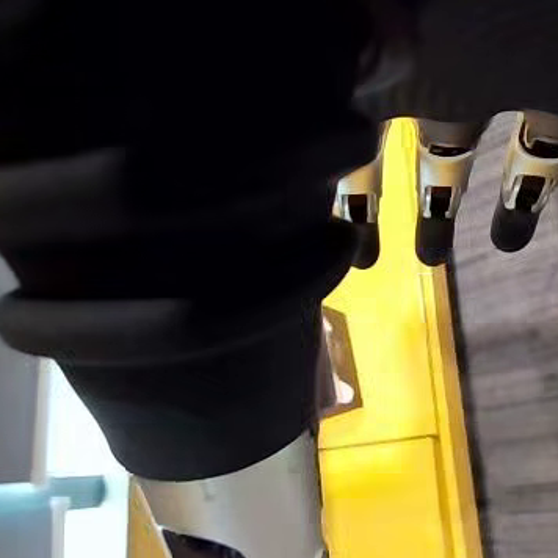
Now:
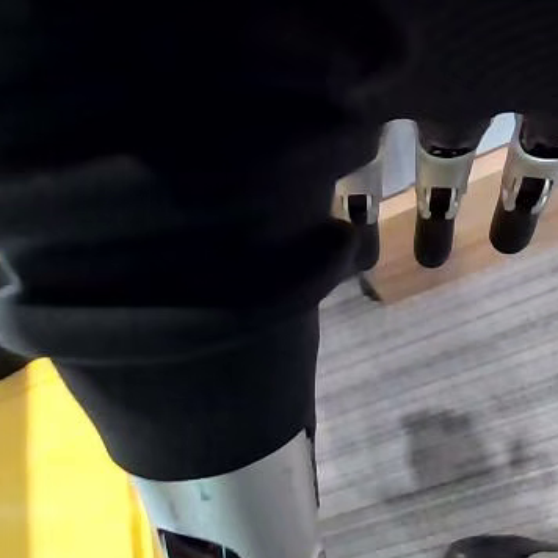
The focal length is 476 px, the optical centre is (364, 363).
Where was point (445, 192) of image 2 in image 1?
on the gripper
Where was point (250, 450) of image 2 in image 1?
on the gripper
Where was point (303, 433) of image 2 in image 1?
on the gripper
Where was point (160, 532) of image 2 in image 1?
on the gripper
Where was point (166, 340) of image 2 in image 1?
on the gripper
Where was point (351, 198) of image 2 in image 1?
on the gripper
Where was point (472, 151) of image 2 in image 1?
on the gripper
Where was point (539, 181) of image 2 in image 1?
on the gripper
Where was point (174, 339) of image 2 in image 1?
on the gripper
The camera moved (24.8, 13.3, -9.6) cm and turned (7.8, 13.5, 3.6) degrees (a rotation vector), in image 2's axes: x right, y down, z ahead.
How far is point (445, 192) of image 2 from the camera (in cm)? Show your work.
Same point in image 1: it moves with the camera, so can't triangulate
Depth ≈ 15.2 cm
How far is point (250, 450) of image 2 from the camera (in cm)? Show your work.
Same point in image 1: it moves with the camera, so can't triangulate
Depth ≈ 7.4 cm
